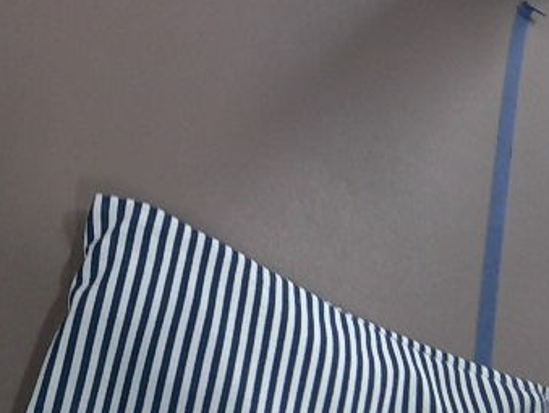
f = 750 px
1. Is point (206,138) further away from the camera than point (329,39)?
[A] Yes
[B] No
B
